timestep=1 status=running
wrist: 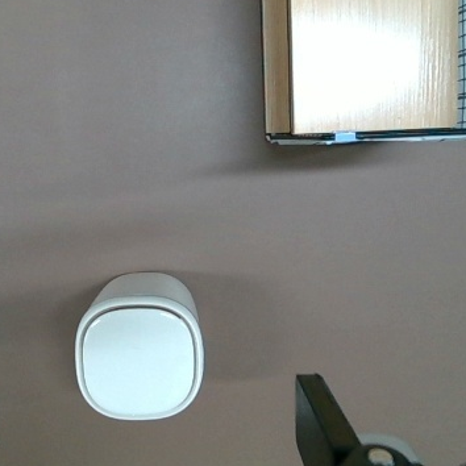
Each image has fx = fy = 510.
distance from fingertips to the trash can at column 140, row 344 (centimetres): 38.4
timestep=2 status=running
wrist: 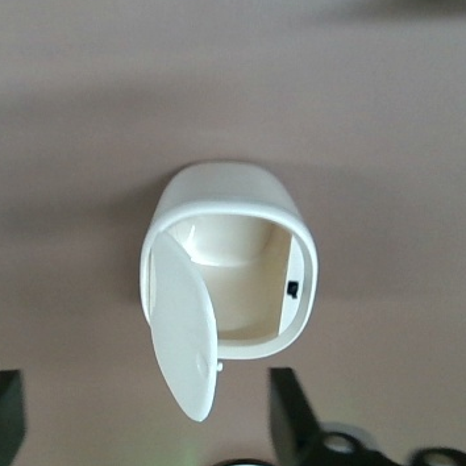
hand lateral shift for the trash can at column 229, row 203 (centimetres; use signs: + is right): 4.3
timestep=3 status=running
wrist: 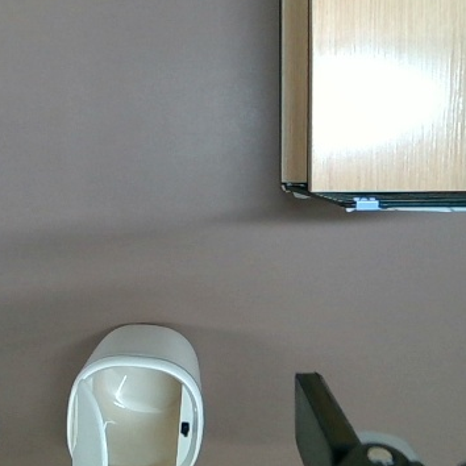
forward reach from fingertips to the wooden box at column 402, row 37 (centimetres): 31.1
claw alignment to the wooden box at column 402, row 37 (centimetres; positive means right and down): [20.1, -15.5]
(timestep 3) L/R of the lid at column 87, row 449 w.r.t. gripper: left
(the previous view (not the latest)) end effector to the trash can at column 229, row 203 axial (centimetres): 21.8
